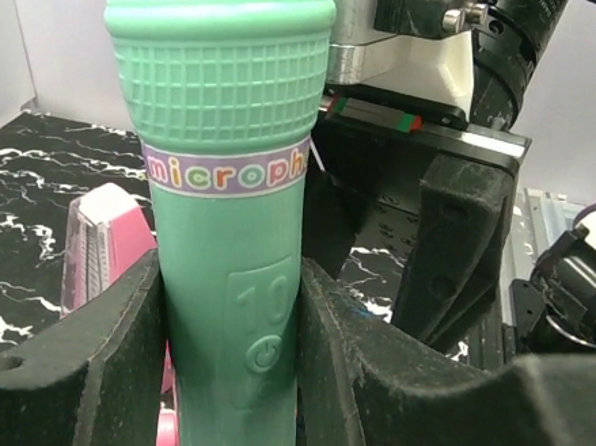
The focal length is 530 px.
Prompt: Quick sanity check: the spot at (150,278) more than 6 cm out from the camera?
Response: Yes

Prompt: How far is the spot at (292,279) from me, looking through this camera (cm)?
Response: Roughly 12.0 cm

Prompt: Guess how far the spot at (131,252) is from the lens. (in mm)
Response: Roughly 380 mm

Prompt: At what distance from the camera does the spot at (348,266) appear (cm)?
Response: Roughly 62.8 cm

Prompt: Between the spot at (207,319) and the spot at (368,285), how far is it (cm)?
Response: Roughly 50.7 cm

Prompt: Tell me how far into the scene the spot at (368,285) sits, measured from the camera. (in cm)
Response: Roughly 60.9 cm

